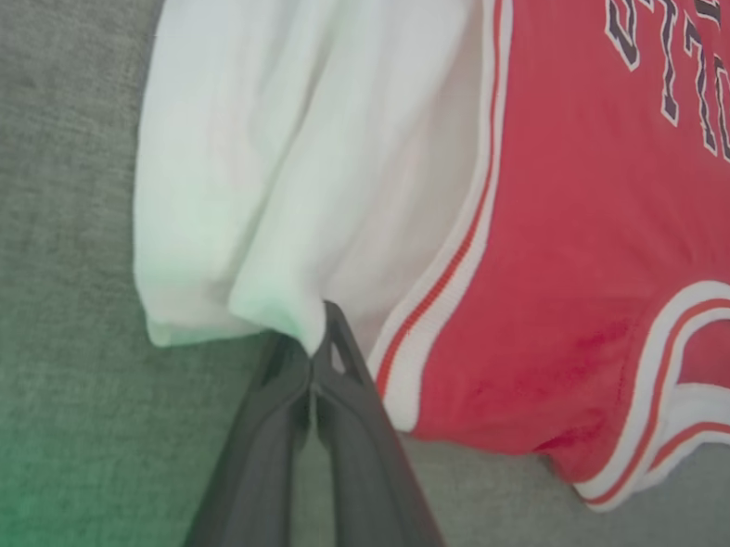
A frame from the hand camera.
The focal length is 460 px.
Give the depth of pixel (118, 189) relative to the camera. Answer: around 8.5 centimeters
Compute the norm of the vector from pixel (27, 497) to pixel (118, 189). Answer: around 5.8 centimeters
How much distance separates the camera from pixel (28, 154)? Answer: around 7.5 centimeters
